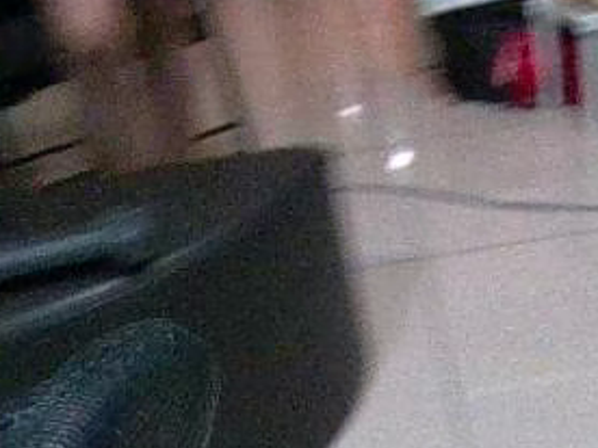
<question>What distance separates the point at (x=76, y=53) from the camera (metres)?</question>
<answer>1.215 metres</answer>
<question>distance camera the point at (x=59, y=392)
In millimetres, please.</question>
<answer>78 millimetres</answer>
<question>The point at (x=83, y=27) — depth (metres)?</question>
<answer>1.202 metres</answer>
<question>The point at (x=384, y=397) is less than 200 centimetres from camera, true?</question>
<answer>yes</answer>
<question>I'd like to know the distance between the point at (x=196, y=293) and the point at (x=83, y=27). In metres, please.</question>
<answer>0.479 metres</answer>
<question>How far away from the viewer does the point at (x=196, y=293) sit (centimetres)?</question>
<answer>88.5 centimetres</answer>
